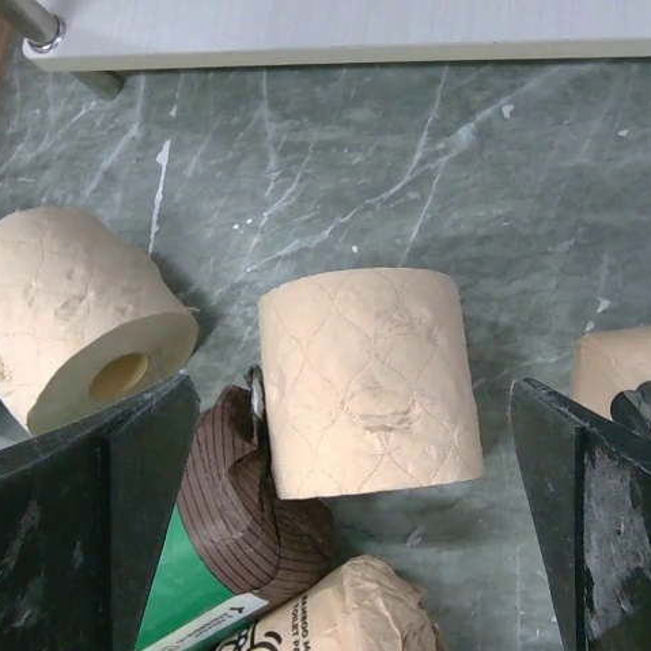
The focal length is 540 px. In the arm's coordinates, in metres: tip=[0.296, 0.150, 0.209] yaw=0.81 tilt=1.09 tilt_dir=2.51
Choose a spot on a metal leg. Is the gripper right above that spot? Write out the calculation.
Metal leg: at (41, 27)
Where the gripper would land: (419, 399)
Offset right in the picture: about -0.262 m
Offset up in the picture: about 0.256 m
Picture right, in the arm's axes = (cos(yaw), sin(yaw)) = (cos(0.81), sin(0.81)) = (0.689, 0.724)
Picture up, in the arm's axes = (-sin(yaw), cos(yaw)) = (-0.724, 0.689)
Move = offset right * picture right + offset up * picture up = -0.262 * (0.689, 0.724) + 0.256 * (-0.724, 0.689) = (-0.366, -0.013) m
Goal = tip + move = (0.296, 0.150) + (-0.366, -0.013) = (-0.070, 0.137) m
Length of the move = sqrt((-0.366)^2 + (-0.013)^2) = 0.366 m
Lined up (within 0.02 m)? 0.366 >= 0.02, so no
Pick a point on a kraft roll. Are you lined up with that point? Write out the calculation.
Kraft roll: at (68, 320)
Where the gripper would land: (419, 399)
Offset right in the picture: about -0.193 m
Offset up in the picture: about 0.044 m
Picture right, in the arm's axes = (cos(yaw), sin(yaw)) = (cos(0.81), sin(0.81)) = (0.689, 0.724)
Picture up, in the arm's axes = (-sin(yaw), cos(yaw)) = (-0.724, 0.689)
Move = offset right * picture right + offset up * picture up = -0.193 * (0.689, 0.724) + 0.044 * (-0.724, 0.689) = (-0.165, -0.109) m
Goal = tip + move = (0.296, 0.150) + (-0.165, -0.109) = (0.131, 0.041) m
Length of the move = sqrt((-0.165)^2 + (-0.109)^2) = 0.198 m
Lined up (within 0.02 m)? 0.198 >= 0.02, so no
